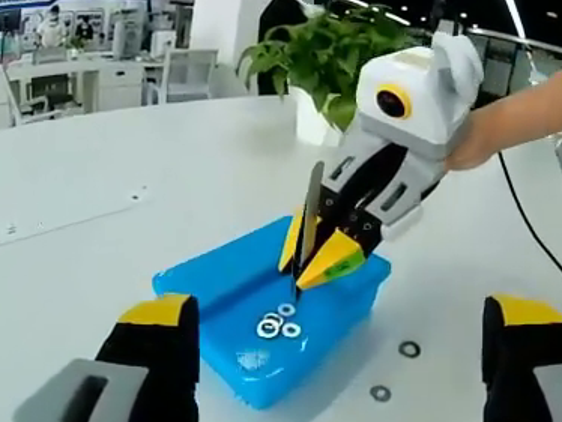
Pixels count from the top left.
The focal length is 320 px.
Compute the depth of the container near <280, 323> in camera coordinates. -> 26.3 centimeters
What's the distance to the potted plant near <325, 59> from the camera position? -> 57.2 centimeters
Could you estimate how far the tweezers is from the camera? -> 21.2 centimeters
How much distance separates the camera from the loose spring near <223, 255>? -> I can't spot any loose spring.
